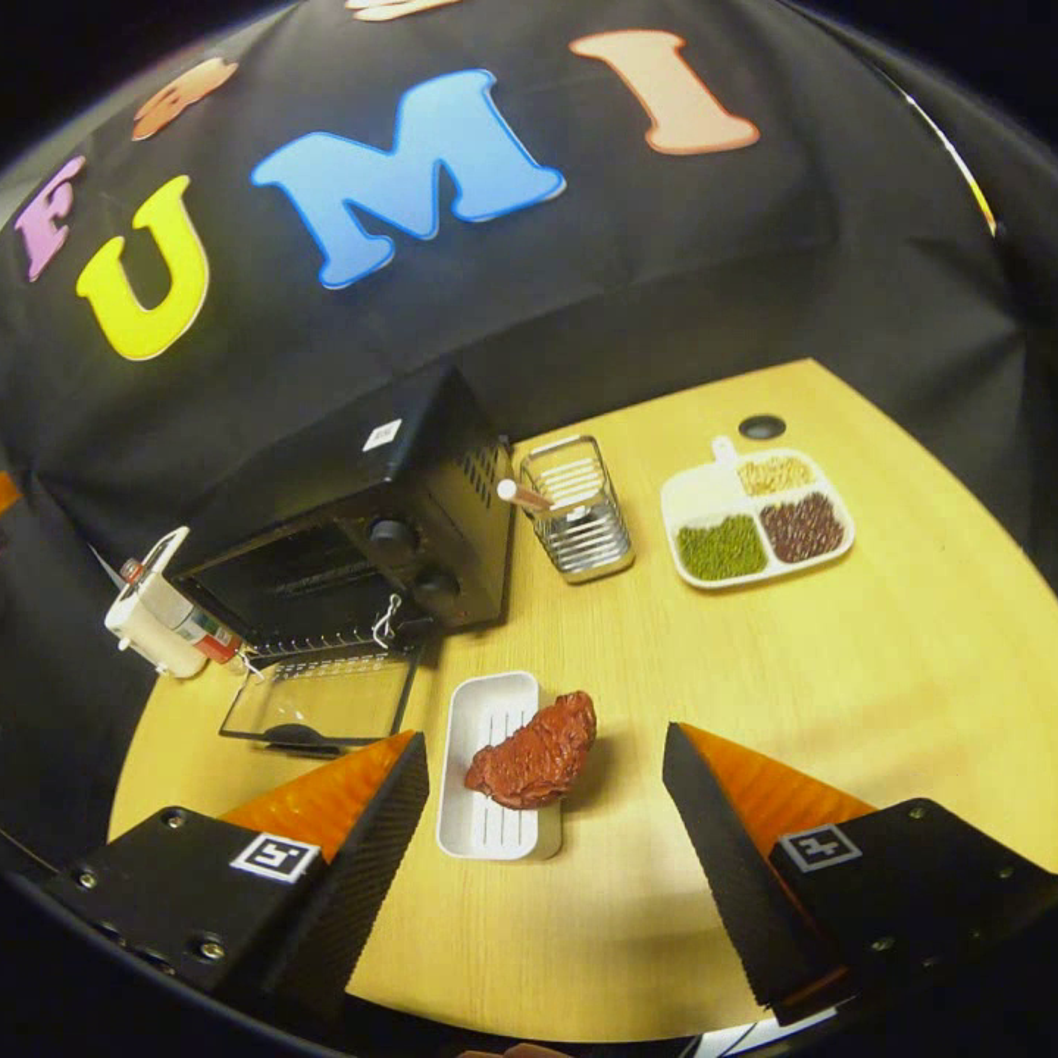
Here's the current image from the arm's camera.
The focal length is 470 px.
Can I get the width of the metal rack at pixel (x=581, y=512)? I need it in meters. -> That'd be about 0.078 m.
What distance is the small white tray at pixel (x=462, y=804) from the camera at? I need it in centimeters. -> Roughly 27.5 cm.
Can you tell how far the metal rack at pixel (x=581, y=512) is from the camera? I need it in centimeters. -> It's 42.6 cm away.
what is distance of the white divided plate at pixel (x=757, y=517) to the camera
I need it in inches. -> 14.8 in, roughly.
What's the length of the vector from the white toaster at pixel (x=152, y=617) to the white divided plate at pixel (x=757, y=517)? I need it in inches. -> Just about 29.9 in.
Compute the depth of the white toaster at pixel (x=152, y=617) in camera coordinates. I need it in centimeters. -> About 49.4 cm from the camera.
